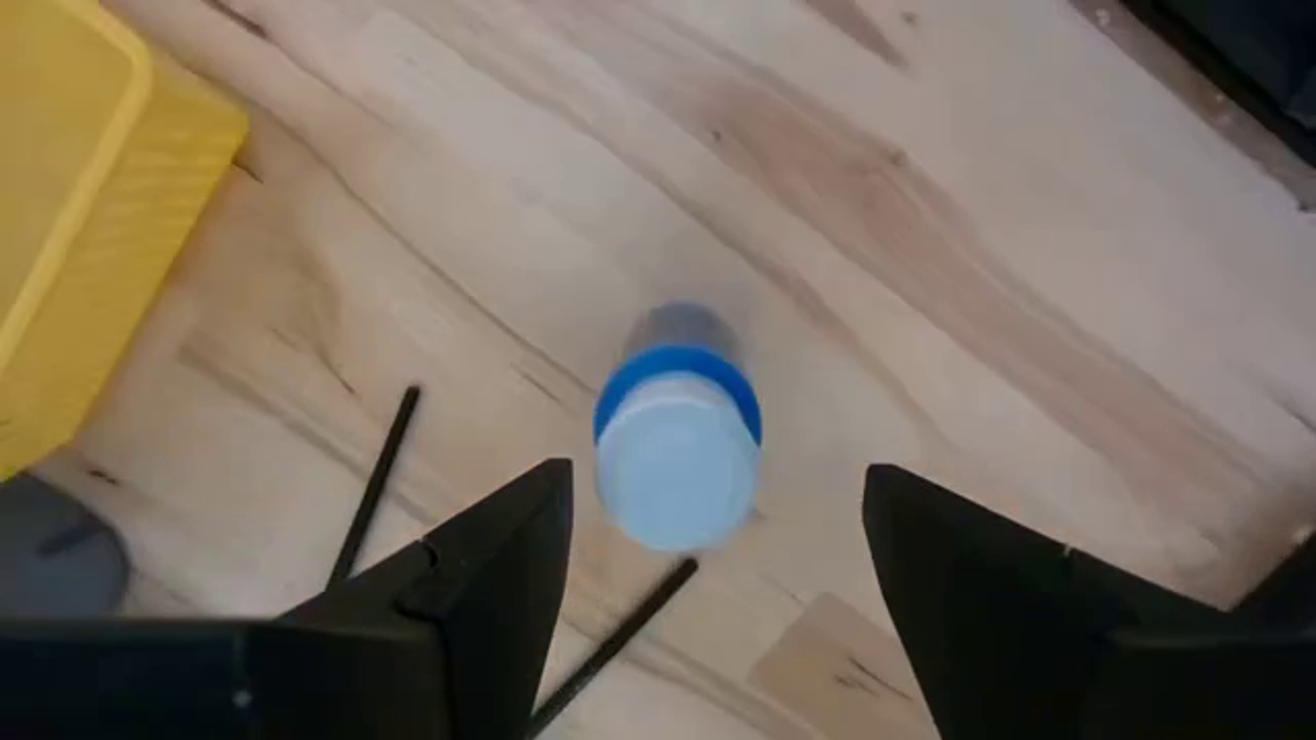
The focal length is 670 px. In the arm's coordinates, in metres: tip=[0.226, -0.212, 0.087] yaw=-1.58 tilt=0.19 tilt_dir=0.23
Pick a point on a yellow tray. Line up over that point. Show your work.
Yellow tray: pixel (120, 132)
Going straight down, the gripper lands at: (720, 473)
Error right in the picture ≈ -0.129 m
Error up in the picture ≈ 0.064 m
Picture right, in the arm's axes = (cos(yaw), sin(yaw)) = (cos(-1.58), sin(-1.58)) = (-0.009, -1.000)
Picture up, in the arm's axes = (-sin(yaw), cos(yaw)) = (1.000, -0.009)
Move = error right × picture right + error up × picture up = -0.129 × (-0.009, -1.000) + 0.064 × (1.000, -0.009) = (0.065, 0.128) m
Target = tip + move = (0.226, -0.212) + (0.065, 0.128) = (0.291, -0.084) m
Distance to move = √(0.065² + 0.128²) = 0.144 m
Lined up already (within 0.02 m)? 0.144 ≥ 0.02, so no
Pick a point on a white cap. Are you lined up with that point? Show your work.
White cap: pixel (679, 451)
Going straight down, the gripper lands at: (720, 473)
Error right in the picture ≈ -0.007 m
Error up in the picture ≈ 0.004 m
Picture right, in the arm's axes = (cos(yaw), sin(yaw)) = (cos(-1.58), sin(-1.58)) = (-0.009, -1.000)
Picture up, in the arm's axes = (-sin(yaw), cos(yaw)) = (1.000, -0.009)
Move = error right × picture right + error up × picture up = -0.007 × (-0.009, -1.000) + 0.004 × (1.000, -0.009) = (0.004, 0.007) m
Target = tip + move = (0.226, -0.212) + (0.004, 0.007) = (0.230, -0.205) m
Distance to move = √(0.004² + 0.007²) = 0.008 m
Lined up (within 0.02 m)? 0.008 < 0.02, so yes
